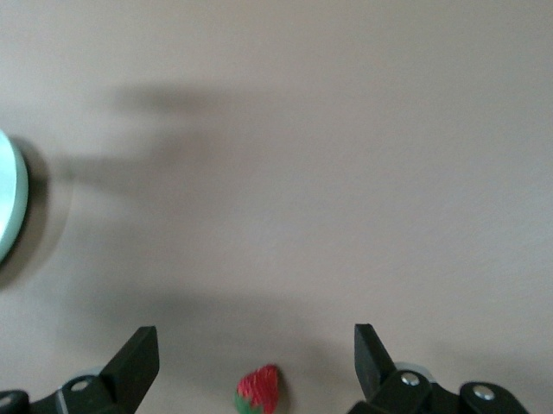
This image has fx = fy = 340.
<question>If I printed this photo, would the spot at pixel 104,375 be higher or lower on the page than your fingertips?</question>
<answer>The spot at pixel 104,375 is lower in the photo.</answer>
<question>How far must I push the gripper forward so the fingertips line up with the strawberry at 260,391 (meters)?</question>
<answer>Still 0.056 meters.</answer>
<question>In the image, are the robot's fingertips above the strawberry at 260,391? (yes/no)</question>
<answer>Yes.</answer>
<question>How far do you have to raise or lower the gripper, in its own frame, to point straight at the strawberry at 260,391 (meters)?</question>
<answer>The gripper should go 0.073 meters down.</answer>
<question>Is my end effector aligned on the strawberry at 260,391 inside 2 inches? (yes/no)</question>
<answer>No.</answer>
